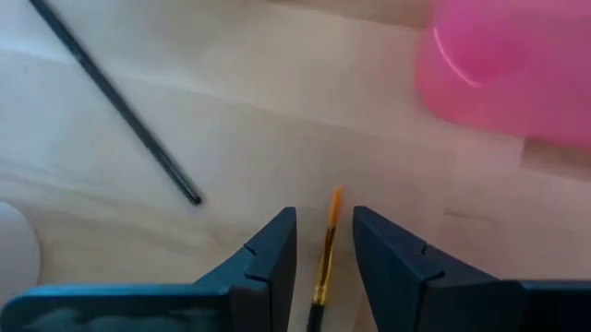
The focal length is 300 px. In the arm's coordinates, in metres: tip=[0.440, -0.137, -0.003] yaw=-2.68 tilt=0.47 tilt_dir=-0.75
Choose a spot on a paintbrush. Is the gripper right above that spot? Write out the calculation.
Paintbrush: pixel (325, 263)
Going straight down, the gripper lands at: (331, 215)
Gap right in the image ~ -0.003 m
Gap up in the image ~ -0.017 m
Image right, in the arm's axes = (cos(yaw), sin(yaw)) = (cos(-2.68), sin(-2.68)) = (-0.895, -0.445)
Image up, in the arm's axes = (-sin(yaw), cos(yaw)) = (0.445, -0.895)
Move = gap right * image right + gap up * image up = -0.003 * (-0.895, -0.445) + (-0.017) * (0.445, -0.895) = (-0.005, 0.017) m
Target = tip + move = (0.440, -0.137) + (-0.005, 0.017) = (0.435, -0.120) m
Length of the move = sqrt((-0.005)**2 + 0.017**2) = 0.018 m
Lined up (within 0.02 m)? 0.018 < 0.02, so yes
